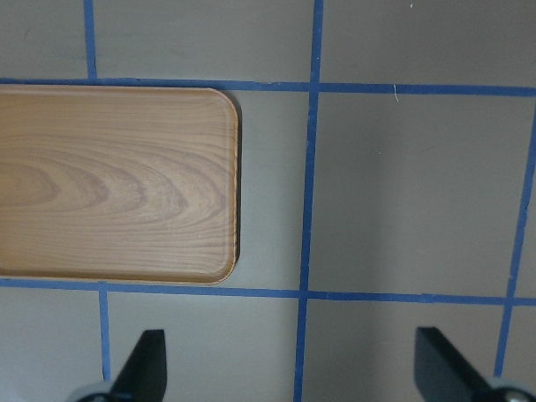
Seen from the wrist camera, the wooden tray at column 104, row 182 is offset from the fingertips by 186 mm to the left.
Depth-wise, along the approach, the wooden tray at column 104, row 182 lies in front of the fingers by 313 mm.
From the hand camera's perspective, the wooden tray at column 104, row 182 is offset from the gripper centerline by 35 mm up.
